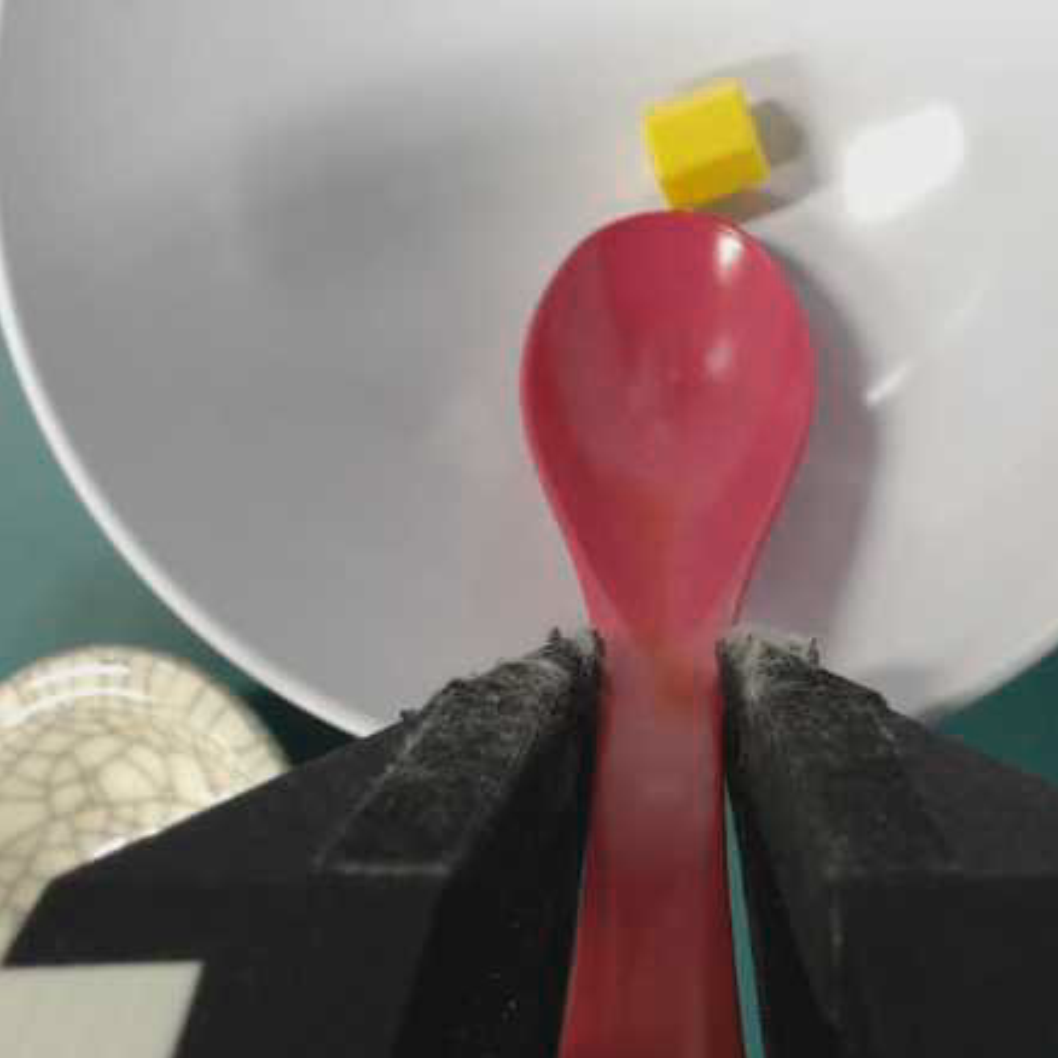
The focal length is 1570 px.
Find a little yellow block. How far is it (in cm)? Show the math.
Pixel: (708, 146)
Opposite edges: (689, 93), (723, 201)
Span in the image = sqrt((723 - 689)^2 + (201 - 93)^2) = 113 px
Physical span: about 1.5 cm
Distance from the camera = focal length * physical span / span in the image = 1570 * 1.5 / 113 = 20.8 cm
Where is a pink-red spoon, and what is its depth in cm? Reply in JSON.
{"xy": [663, 460], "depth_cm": 18.9}
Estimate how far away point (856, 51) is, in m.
0.217
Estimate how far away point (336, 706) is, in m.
0.174
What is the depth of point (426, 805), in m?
0.098
